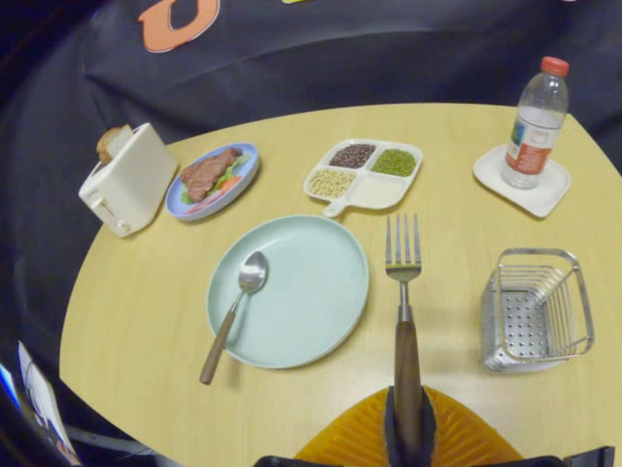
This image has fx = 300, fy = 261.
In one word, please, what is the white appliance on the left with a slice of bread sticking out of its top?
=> Toaster
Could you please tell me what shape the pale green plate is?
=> Round, like a circle
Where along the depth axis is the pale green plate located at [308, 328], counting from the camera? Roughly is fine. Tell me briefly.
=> Looks like 12 inches.
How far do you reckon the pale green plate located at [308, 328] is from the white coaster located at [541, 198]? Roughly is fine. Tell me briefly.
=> Around 14 inches.
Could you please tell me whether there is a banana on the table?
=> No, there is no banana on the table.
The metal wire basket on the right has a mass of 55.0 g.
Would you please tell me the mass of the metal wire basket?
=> The metal wire basket has a mass of 55.0 g.
